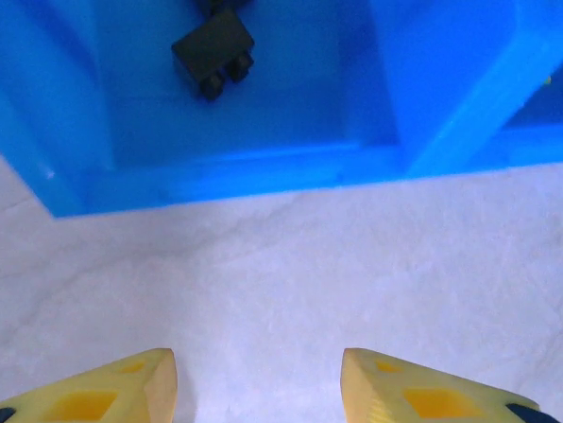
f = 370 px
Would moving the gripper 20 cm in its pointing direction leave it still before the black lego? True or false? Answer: False
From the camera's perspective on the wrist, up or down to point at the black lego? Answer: Up
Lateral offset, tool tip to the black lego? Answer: Left by 1.9 cm
